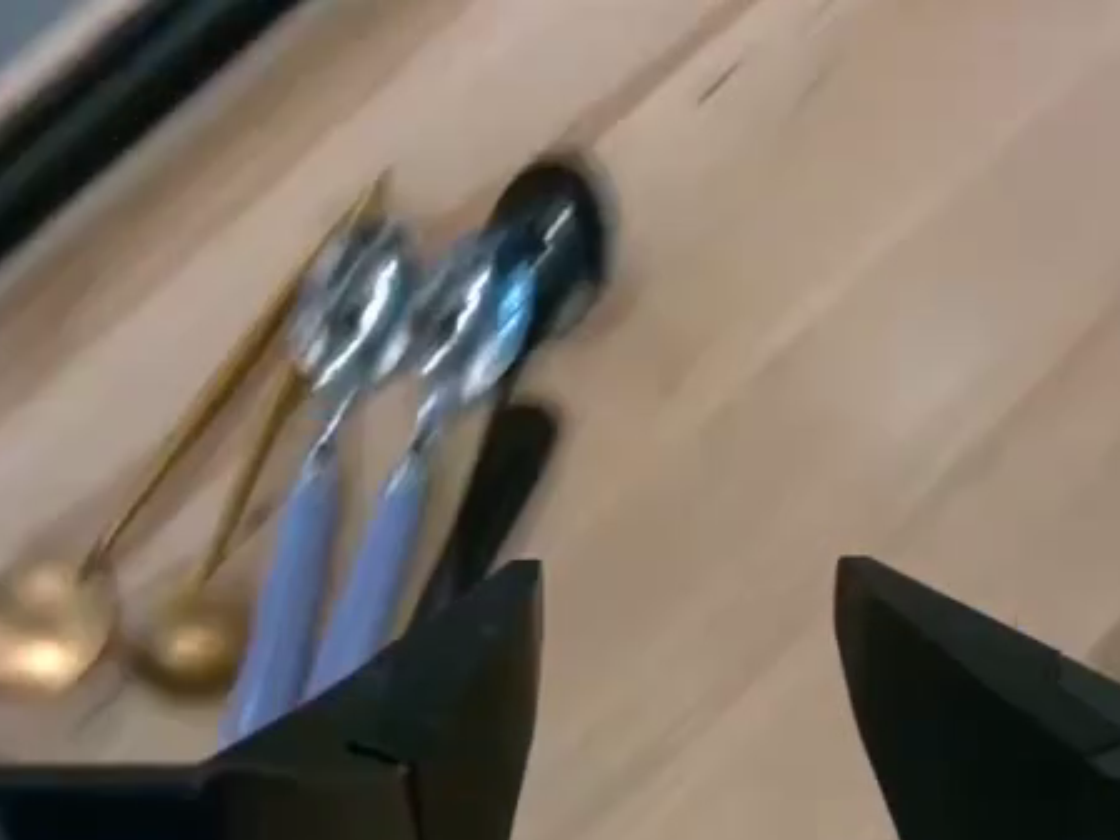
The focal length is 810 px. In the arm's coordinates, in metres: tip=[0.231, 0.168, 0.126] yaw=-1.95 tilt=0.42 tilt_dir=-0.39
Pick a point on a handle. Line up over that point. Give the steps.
Handle: pixel (363, 611)
Where the gripper would land: (655, 551)
Error right in the image: about -0.086 m
Error up in the image: about -0.017 m
Image right, in the arm's axes = (cos(yaw), sin(yaw)) = (cos(-1.95), sin(-1.95)) = (-0.370, -0.929)
Image up, in the arm's axes = (-sin(yaw), cos(yaw)) = (0.929, -0.370)
Move = error right * image right + error up * image up = -0.086 * (-0.370, -0.929) + (-0.017) * (0.929, -0.370) = (0.016, 0.086) m
New position = tip + move = (0.231, 0.168) + (0.016, 0.086) = (0.247, 0.254) m
Length of the move = sqrt(0.016^2 + 0.086^2) = 0.087 m
Lined up before the move (within 0.02 m)? 0.087 >= 0.02, so no
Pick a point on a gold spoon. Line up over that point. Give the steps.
Gold spoon: pixel (36, 623)
Where the gripper would land: (655, 551)
Error right in the image: about -0.178 m
Error up in the image: about -0.020 m
Image right, in the arm's axes = (cos(yaw), sin(yaw)) = (cos(-1.95), sin(-1.95)) = (-0.370, -0.929)
Image up, in the arm's axes = (-sin(yaw), cos(yaw)) = (0.929, -0.370)
Move = error right * image right + error up * image up = -0.178 * (-0.370, -0.929) + (-0.020) * (0.929, -0.370) = (0.047, 0.173) m
New position = tip + move = (0.231, 0.168) + (0.047, 0.173) = (0.278, 0.341) m
Length of the move = sqrt(0.047^2 + 0.173^2) = 0.179 m
Lined up before the move (within 0.02 m)? 0.179 >= 0.02, so no
